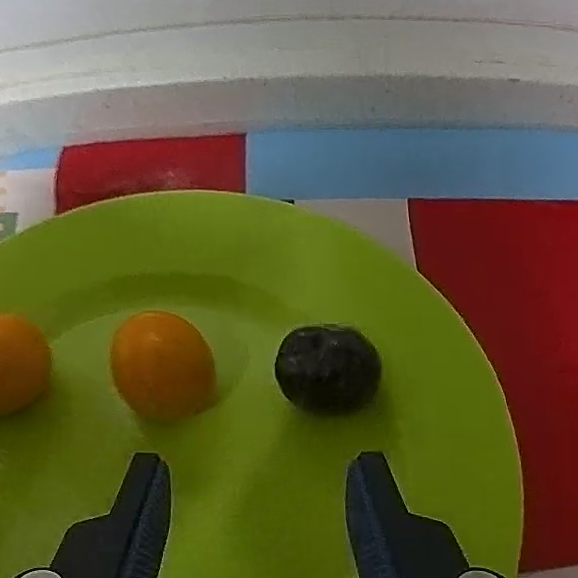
Scanning the photo from its left edge to its right, does the centre come after or before the lime green plate @ (11,547)? Answer: After.
If the image were rotated a full 360 degrees, which side would the lime green plate @ (11,547) be on, right or left? Answer: Left.
